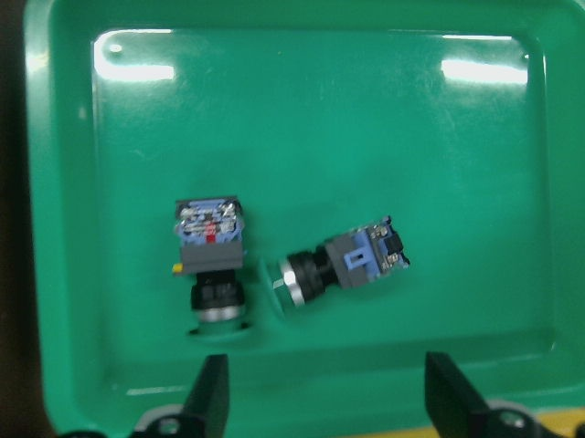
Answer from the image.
Pixel (x=502, y=388) or pixel (x=65, y=379): which one is nearer the camera? Answer in a sentence.

In the comparison between pixel (x=502, y=388) and pixel (x=65, y=379), the closer to the camera is pixel (x=65, y=379).

Not the pixel distance, the real one: how far is pixel (x=65, y=379) from pixel (x=282, y=373)? Answer in a sentence.

From pixel (x=65, y=379) to pixel (x=282, y=373) it is 4.6 inches.

Camera distance of pixel (x=166, y=18)? Answer in a sentence.

The range from the camera to pixel (x=166, y=18) is 9.4 inches.

Along the viewing direction, how far away is pixel (x=144, y=343)? Answer in a sentence.

The scene depth at pixel (x=144, y=343) is 9.7 inches.

depth from camera for pixel (x=480, y=130)
Answer in a sentence.

Pixel (x=480, y=130) has a depth from the camera of 10.5 inches.

Range to pixel (x=346, y=142)? Answer in a sentence.

The image puts pixel (x=346, y=142) at a depth of 10.1 inches.

